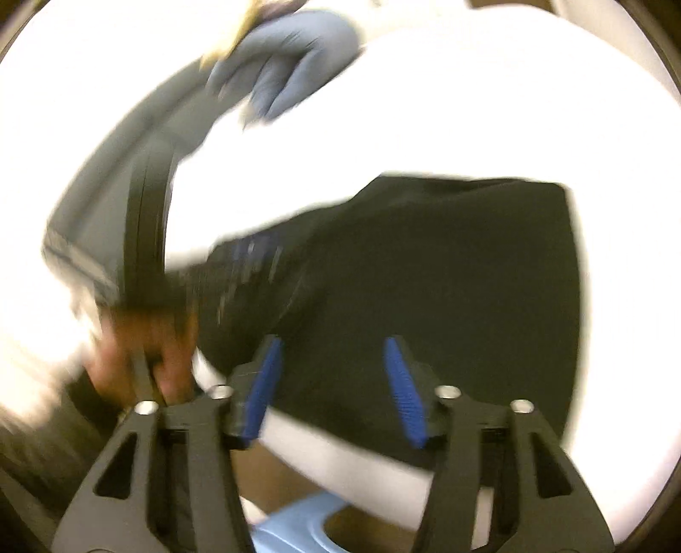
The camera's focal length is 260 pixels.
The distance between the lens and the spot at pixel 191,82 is 1.40 m.
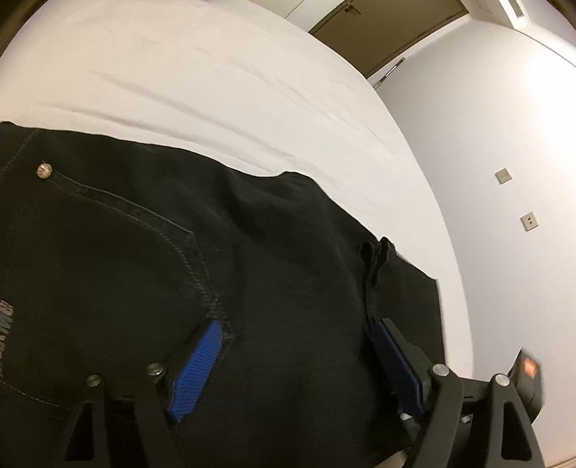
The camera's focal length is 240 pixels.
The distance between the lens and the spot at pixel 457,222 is 1.32 m.
